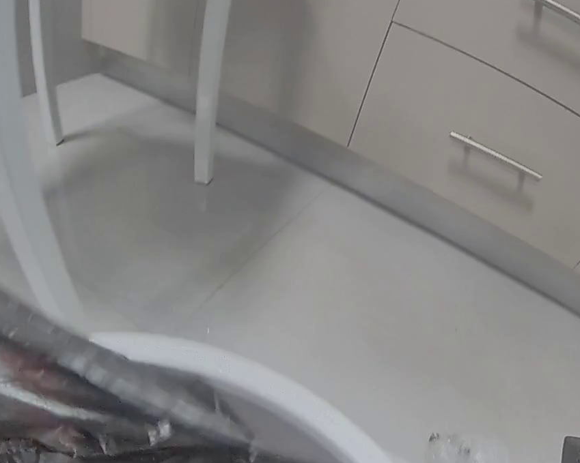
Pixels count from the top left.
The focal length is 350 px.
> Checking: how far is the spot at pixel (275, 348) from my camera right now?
about 42.5 centimeters
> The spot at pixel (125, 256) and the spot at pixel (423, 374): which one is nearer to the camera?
the spot at pixel (423, 374)
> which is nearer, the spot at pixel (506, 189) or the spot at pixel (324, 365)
the spot at pixel (324, 365)
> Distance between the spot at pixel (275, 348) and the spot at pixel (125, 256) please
about 25.3 centimeters
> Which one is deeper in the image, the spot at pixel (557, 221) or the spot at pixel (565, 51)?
the spot at pixel (557, 221)
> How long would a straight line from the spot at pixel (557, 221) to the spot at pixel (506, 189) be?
about 10.2 centimeters
